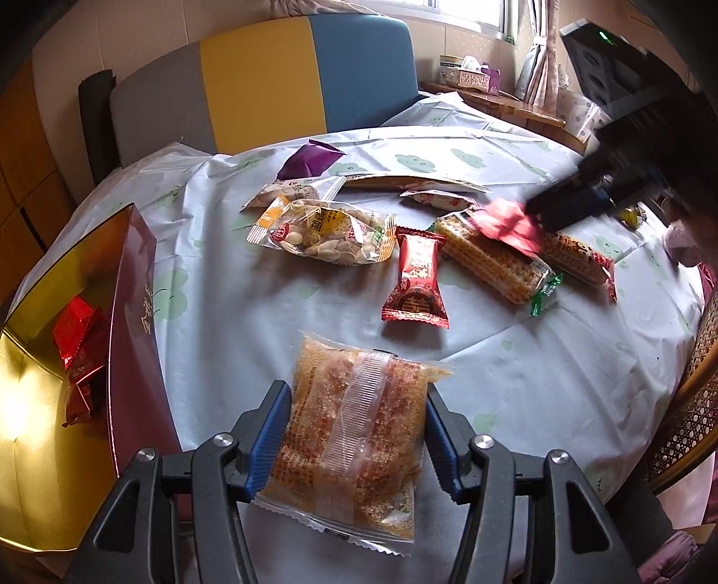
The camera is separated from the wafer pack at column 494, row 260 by 16.7 centimeters.
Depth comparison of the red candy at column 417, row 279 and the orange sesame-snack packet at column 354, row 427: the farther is the red candy.
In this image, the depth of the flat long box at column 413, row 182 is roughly 25.4 centimeters.
